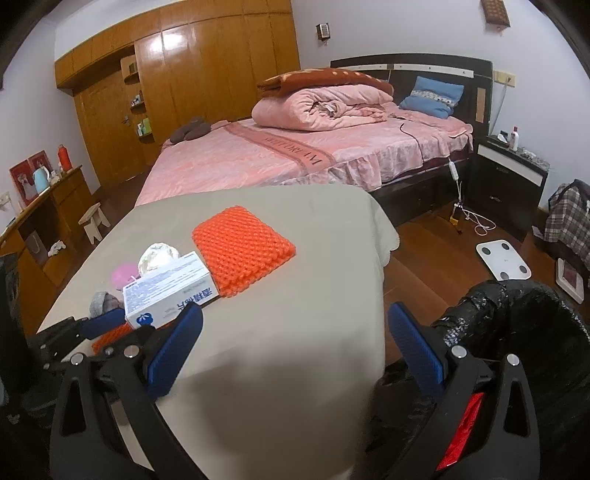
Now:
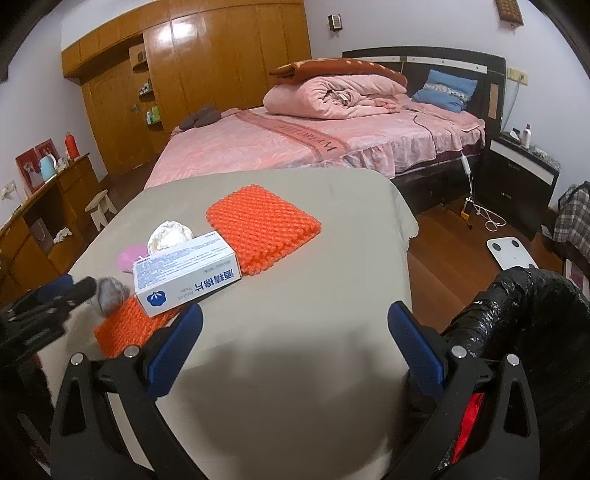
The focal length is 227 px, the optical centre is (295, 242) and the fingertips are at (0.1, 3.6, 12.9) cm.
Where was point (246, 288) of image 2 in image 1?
[224, 308]
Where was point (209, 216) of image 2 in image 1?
[194, 236]
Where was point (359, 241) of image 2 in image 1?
[333, 260]
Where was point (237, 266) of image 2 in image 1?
[214, 286]
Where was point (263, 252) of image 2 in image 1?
[239, 276]
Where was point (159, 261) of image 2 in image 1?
[144, 285]
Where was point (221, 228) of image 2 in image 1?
[203, 250]
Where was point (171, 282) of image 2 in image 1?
[155, 304]
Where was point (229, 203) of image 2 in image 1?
[213, 224]
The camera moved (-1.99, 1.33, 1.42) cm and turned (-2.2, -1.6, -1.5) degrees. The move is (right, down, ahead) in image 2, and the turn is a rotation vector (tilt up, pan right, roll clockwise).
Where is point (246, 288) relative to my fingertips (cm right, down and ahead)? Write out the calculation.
In image 1: (224, 308)
Lens distortion: too large to triangulate
Depth by eye ≈ 21.1 cm
Right of the camera ≈ -4.8 cm
Down from the camera ≈ 4.5 cm
Offset = (right, down, depth) - fingertips = (-4.8, 4.5, 21.1) - (0.1, 3.6, 12.9) = (-4.9, 0.9, 8.2) cm
Is that point where the fingertips would close? no
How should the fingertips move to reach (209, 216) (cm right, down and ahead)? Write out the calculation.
In image 1: (194, 236)
Lens distortion: too large to triangulate
Depth by eye ≈ 29.2 cm
Right of the camera ≈ -11.8 cm
Down from the camera ≈ -3.5 cm
Offset = (right, down, depth) - fingertips = (-11.8, -3.5, 29.2) - (0.1, 3.6, 12.9) = (-11.9, -7.1, 16.3) cm
Is that point where the fingertips would close? no
